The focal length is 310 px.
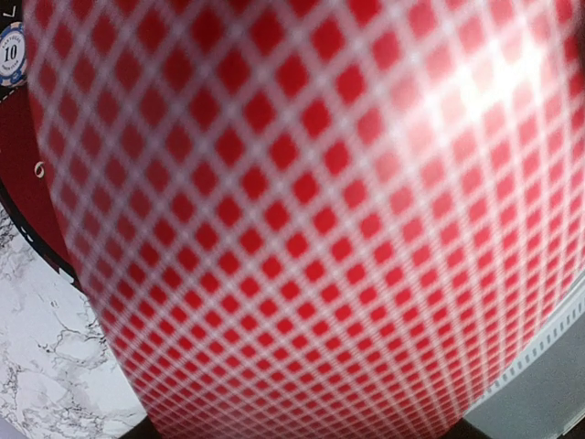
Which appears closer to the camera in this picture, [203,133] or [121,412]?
[203,133]

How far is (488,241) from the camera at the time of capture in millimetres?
38

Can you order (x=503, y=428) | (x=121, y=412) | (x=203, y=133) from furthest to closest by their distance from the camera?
(x=503, y=428) → (x=121, y=412) → (x=203, y=133)

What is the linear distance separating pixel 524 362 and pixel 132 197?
0.372 m

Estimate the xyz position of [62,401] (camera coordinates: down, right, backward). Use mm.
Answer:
(181, -243, -218)

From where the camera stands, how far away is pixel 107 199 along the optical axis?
37 mm

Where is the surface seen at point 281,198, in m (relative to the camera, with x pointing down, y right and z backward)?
(-0.003, -0.002, -0.037)

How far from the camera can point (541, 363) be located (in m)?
0.256

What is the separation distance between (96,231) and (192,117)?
0.023 m

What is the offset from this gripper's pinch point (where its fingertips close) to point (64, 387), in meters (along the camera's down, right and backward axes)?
(0.103, -0.228, -0.118)

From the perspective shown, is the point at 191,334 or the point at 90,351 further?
the point at 90,351

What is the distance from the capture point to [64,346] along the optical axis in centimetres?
19.5

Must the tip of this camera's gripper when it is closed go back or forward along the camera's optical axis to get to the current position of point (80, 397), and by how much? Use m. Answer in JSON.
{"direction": "forward", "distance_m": 0.123}

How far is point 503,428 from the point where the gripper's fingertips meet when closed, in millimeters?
413

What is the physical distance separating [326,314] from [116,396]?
27.9cm

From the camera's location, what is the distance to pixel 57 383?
0.210m

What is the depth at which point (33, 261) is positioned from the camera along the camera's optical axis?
0.169m

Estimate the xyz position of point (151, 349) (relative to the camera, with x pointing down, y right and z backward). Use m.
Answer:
(0.022, -0.026, -0.047)

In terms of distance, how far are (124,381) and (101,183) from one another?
25.1 cm

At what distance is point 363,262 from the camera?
0.040 meters

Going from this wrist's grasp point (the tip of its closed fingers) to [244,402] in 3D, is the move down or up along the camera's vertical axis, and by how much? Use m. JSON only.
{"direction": "up", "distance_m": 0.020}

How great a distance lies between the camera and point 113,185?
0.037m

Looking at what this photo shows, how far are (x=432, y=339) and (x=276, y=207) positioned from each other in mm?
33

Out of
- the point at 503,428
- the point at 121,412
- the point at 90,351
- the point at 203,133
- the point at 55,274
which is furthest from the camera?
the point at 503,428

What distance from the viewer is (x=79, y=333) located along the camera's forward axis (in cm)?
19.2

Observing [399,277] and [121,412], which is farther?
[121,412]
